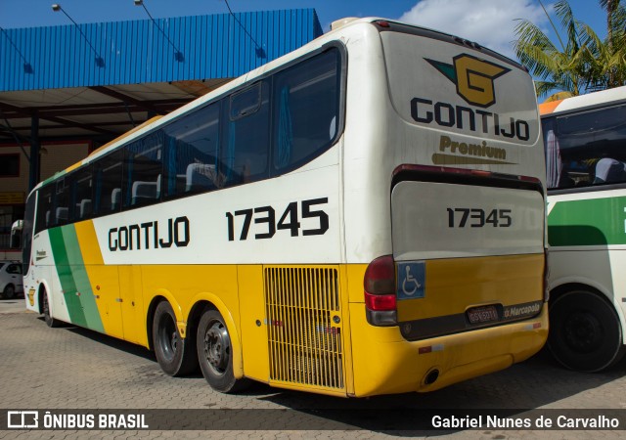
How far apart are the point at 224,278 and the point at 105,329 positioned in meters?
4.13

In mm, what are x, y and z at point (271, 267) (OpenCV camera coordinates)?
(-382, 436, 4840)

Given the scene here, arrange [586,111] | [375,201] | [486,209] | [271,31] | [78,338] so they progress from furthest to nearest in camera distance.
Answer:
1. [271,31]
2. [78,338]
3. [586,111]
4. [486,209]
5. [375,201]

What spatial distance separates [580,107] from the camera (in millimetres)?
6602

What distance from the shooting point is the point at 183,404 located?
5.55 meters

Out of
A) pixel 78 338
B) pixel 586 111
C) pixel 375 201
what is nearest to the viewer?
pixel 375 201

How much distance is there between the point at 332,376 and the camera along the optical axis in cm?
427

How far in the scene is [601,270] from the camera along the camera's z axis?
20.0 feet

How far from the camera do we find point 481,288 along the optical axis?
15.3 feet

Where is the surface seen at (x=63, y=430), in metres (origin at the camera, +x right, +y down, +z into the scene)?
(-2.35, 1.98, 4.94)

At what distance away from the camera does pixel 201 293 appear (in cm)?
590

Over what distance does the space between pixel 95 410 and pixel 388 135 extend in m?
4.10

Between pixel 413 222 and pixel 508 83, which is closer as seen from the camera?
pixel 413 222

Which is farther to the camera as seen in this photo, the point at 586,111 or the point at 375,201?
the point at 586,111

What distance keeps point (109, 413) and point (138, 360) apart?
8.94 feet

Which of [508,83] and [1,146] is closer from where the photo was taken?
[508,83]

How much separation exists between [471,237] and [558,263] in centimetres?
252

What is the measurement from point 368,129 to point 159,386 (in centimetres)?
418

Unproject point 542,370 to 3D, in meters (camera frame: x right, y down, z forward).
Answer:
(2.86, 1.87, 6.55)

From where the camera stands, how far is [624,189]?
19.6 feet

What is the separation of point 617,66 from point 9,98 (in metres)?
19.8

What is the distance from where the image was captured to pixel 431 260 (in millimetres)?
4289

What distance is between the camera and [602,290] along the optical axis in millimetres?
6070
